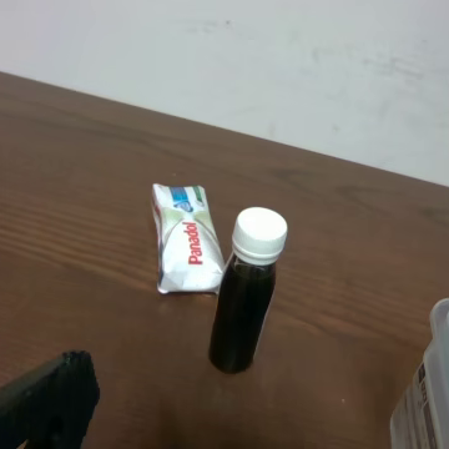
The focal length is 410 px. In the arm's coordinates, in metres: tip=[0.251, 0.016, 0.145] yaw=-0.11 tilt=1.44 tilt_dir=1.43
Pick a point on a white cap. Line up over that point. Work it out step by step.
White cap: pixel (260, 228)
Where the gripper would land: below the image
Gap right in the image: about 0.002 m
Gap up in the image: about 0.123 m
Image right, in the arm's axes = (cos(yaw), sin(yaw)) = (cos(-0.11), sin(-0.11)) = (0.994, -0.110)
Image up, in the arm's axes = (-sin(yaw), cos(yaw)) = (0.110, 0.994)
Move = gap right * image right + gap up * image up = 0.002 * (0.994, -0.110) + 0.123 * (0.110, 0.994) = (0.016, 0.122) m
New position = tip + move = (0.251, 0.016) + (0.016, 0.122) = (0.267, 0.138) m
Length of the move = sqrt(0.016^2 + 0.122^2) = 0.123 m
Lined up before the move (within 0.02 m)? 0.123 >= 0.02, so no
